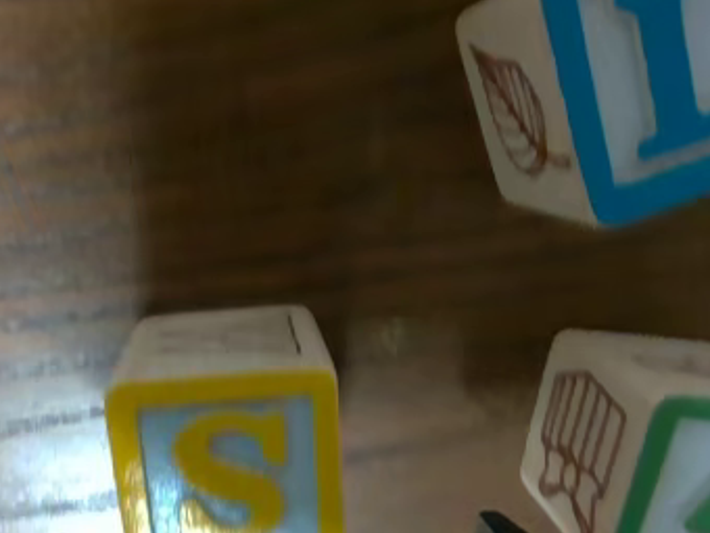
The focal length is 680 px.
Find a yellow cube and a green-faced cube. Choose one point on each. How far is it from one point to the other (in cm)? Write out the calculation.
Yellow cube: at (224, 389), depth: about 8.6 cm
Green-faced cube: at (688, 456), depth: about 9.1 cm
Offset in the image plane: about 6.3 cm
Depth offset = 9.1 - 8.6 = 0.5 cm
Distance = sqrt(offset in the image plane^2 + depth offset^2) = sqrt(6.3^2 + 0.5^2) = 6.3 cm
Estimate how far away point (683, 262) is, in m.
0.114
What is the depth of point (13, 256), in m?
0.111
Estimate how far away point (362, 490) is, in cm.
12.5
